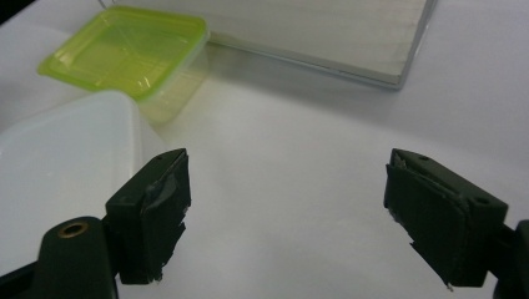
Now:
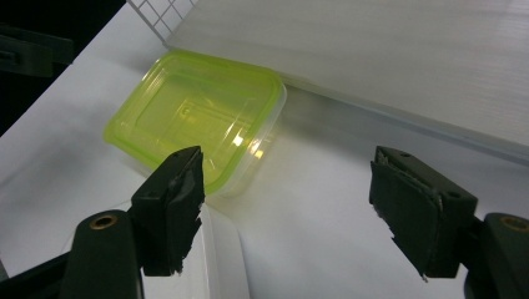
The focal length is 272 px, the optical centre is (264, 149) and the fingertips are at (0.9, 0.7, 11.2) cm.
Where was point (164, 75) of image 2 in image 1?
[103, 26]
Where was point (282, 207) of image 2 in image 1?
[204, 128]
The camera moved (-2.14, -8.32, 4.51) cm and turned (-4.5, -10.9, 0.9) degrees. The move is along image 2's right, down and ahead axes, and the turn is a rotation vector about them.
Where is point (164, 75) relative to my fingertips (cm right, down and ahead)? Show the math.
Same point in image 1: (103, 26)
Lens distortion: small
Without the rotation = (103, 26) rotated by (4.5, 10.9, -0.9) degrees = (160, 14)
Disparity in y = 14 − 75 = -61 px
Pixels from centre = 14 − 149 = -135 px
Depth = (focal length × move down − pixels from centre × move ahead) ÷ disparity = (272 × (-8.32) − (-135) × 4.51) ÷ (-61) = (-2263.04 − (-608.85)) ÷ (-61) = -1654.19 ÷ (-61) = 27.1 cm
Right of the camera = (x − centre x) × depth ÷ focal length = (164 − 264) × 27.1 ÷ 272 = -10.0 cm
Down from the camera = (y − centre y) × depth ÷ focal length = (75 − 149) × 27.1 ÷ 272 = -7.4 cm
From the fingertips = (right, down, depth) − fingertips = (-10.0, -7.4, 27.1) − (0.9, 0.7, 11.2) = (-10.9, -8.1, 15.9) cm
Would closing now pinch that exact spot? no
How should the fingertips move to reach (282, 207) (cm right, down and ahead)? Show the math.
Same point in image 1: (204, 128)
Lens distortion: small
Without the rotation = (204, 128) rotated by (4.5, 10.9, -0.9) degrees = (256, 108)
Disparity in y = 108 − 207 = -99 px
Pixels from centre = 108 − 149 = -41 px
Depth = (focal length × move down − pixels from centre × move ahead) ÷ disparity = (272 × (-8.32) − (-41) × 4.51) ÷ (-99) = (-2263.04 − (-184.91)) ÷ (-99) = -2078.13 ÷ (-99) = 21.0 cm
Right of the camera = (x − centre x) × depth ÷ focal length = (282 − 264) × 21.0 ÷ 272 = 1.4 cm
Down from the camera = (y − centre y) × depth ÷ focal length = (207 − 149) × 21.0 ÷ 272 = 4.5 cm
From the fingertips = (right, down, depth) − fingertips = (1.4, 4.5, 21.0) − (0.9, 0.7, 11.2) = (0.5, 3.8, 9.8) cm
Would closing now pinch that exact spot? no
